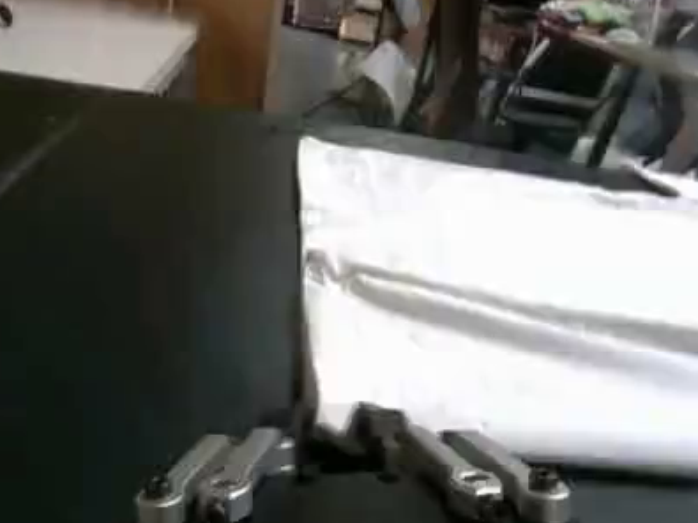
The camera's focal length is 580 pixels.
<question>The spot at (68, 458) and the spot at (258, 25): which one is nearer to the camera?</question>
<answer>spot at (68, 458)</answer>
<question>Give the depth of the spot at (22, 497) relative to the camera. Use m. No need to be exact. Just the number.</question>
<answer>0.18</answer>
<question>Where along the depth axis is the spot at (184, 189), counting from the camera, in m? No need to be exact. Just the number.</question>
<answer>0.41</answer>
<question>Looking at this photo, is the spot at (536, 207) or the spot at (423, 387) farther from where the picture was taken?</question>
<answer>spot at (536, 207)</answer>
